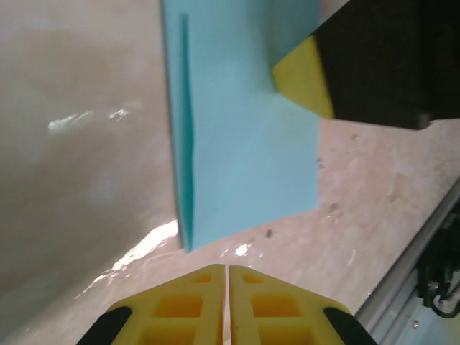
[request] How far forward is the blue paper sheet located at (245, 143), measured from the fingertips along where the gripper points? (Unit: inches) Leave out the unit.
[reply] 2.5
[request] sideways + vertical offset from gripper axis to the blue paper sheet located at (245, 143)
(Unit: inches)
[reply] right 0.3 and up 1.0
